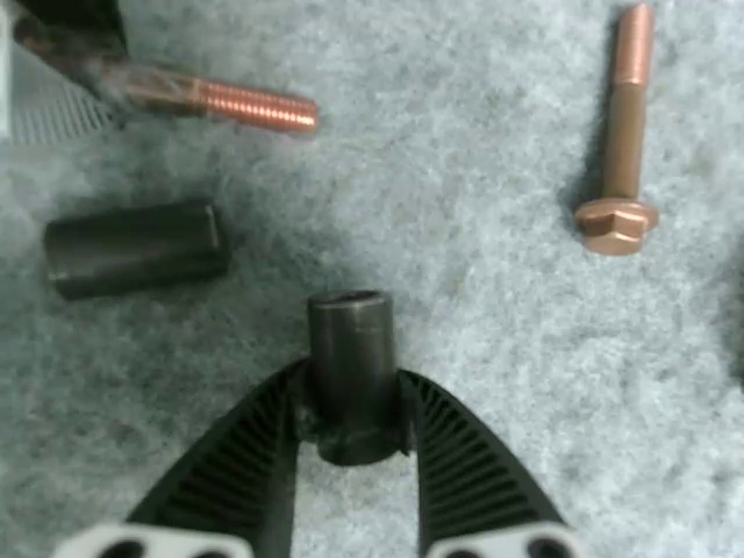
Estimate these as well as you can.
Q1. I'm wondering whether the loose black sleeve at 134,247 is less wide than 3 centimeters. Write 1 for yes and 0 for no.
A1. 1

Q2. Say the depth of the loose black sleeve at 134,247. In cm, please.
A2. 11.3

